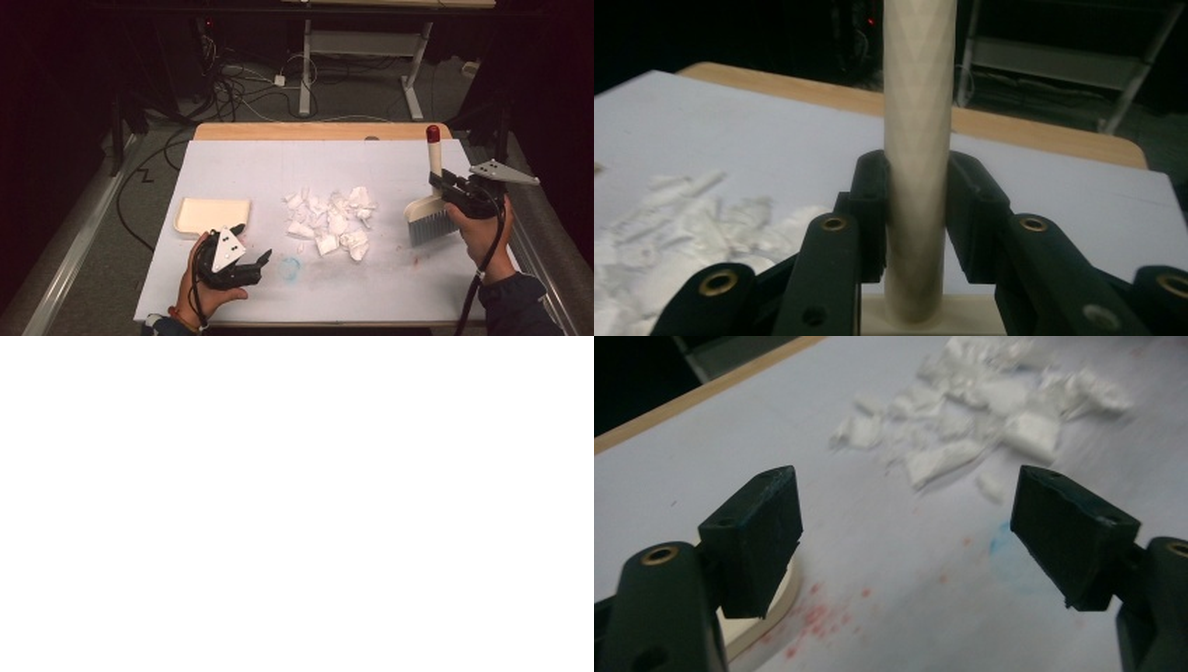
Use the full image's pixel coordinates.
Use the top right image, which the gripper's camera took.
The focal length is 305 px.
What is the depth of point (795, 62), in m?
1.493
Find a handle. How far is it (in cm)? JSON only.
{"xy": [917, 140], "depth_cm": 9.0}
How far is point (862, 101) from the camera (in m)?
0.494
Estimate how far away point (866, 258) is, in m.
0.081
